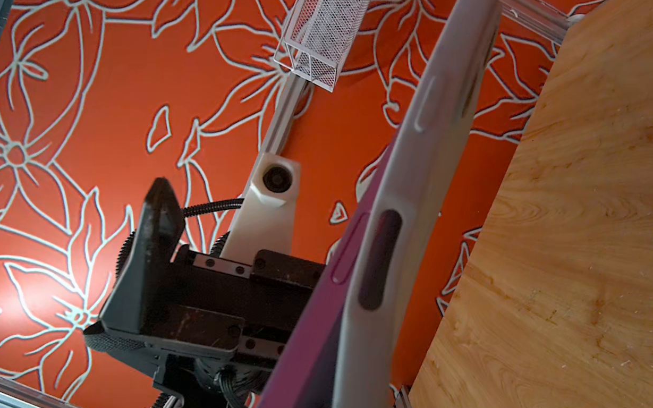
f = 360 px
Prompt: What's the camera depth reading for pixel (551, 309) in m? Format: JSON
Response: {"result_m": 0.383}

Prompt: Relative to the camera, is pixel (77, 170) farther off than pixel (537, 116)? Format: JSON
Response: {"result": true}

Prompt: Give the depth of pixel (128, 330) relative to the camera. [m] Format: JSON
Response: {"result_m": 0.194}

